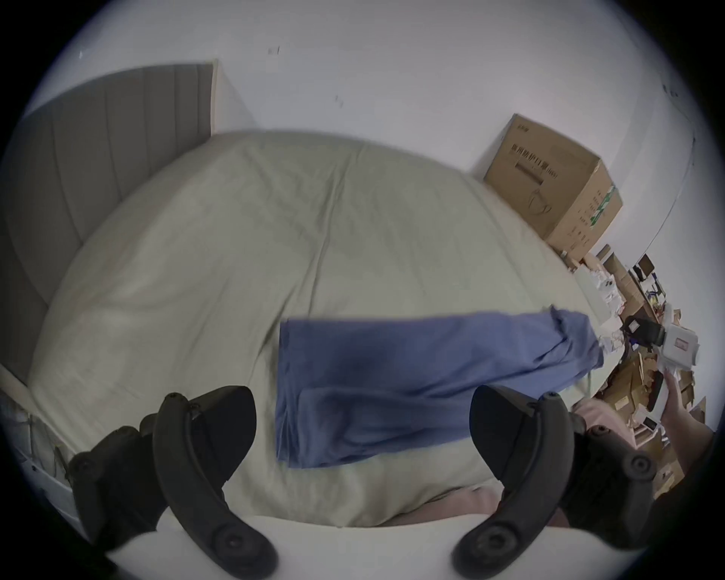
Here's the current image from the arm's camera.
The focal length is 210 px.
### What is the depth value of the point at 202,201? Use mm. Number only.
314

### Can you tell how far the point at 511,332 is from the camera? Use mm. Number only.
291

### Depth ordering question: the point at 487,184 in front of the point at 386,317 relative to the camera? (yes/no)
no

